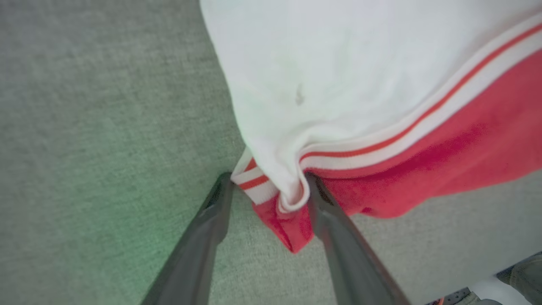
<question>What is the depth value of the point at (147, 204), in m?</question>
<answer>The camera is 0.076 meters from the point at (147, 204).</answer>
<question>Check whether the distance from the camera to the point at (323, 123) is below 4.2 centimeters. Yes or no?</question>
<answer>no</answer>
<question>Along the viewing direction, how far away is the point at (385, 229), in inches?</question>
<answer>The camera is 4.5 inches from the point at (385, 229).</answer>
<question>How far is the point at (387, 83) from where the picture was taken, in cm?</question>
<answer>8.3 centimeters.</answer>
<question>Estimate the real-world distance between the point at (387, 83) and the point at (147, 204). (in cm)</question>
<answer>10.5 centimeters</answer>
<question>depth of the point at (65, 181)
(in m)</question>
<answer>0.070 meters, roughly.</answer>
